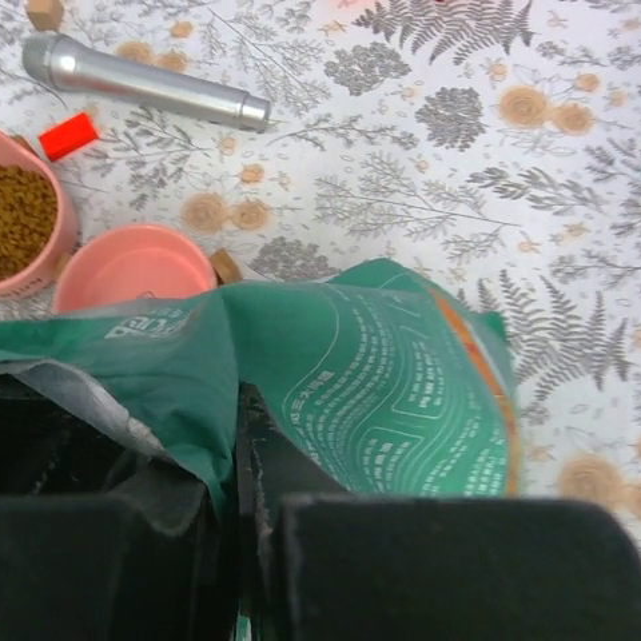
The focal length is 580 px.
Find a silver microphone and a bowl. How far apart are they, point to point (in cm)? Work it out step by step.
Silver microphone: pixel (72, 67), depth ≈ 51.8 cm
Bowl: pixel (2, 152), depth ≈ 48.5 cm
Offset in the image plane ≈ 10.0 cm
Depth offset = 51.8 - 48.5 = 3.3 cm
Total distance = √(offset in the image plane² + depth offset²) = √(10.0² + 3.3²) = 10.5 cm
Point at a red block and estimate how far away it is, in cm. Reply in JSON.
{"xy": [72, 132], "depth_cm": 52.6}
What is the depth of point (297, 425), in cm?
18.3
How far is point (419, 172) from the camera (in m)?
0.489
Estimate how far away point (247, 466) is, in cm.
9.1
